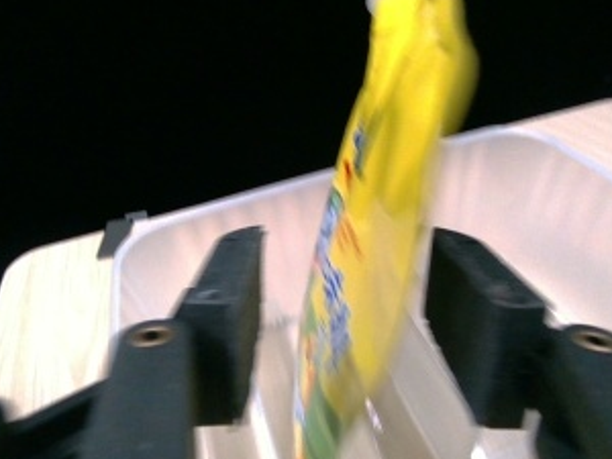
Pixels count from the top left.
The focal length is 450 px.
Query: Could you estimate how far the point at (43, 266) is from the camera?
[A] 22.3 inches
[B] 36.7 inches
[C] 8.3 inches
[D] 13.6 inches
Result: D
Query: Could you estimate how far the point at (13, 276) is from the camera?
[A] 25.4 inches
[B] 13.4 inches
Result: B
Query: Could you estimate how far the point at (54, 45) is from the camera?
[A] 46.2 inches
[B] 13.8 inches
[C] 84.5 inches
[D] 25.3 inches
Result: D
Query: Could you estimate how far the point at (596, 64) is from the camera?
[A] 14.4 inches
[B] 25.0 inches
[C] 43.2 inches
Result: C
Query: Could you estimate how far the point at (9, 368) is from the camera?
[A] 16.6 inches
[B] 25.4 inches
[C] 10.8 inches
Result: C
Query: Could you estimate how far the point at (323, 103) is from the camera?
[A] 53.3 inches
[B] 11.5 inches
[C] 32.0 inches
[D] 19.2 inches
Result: C
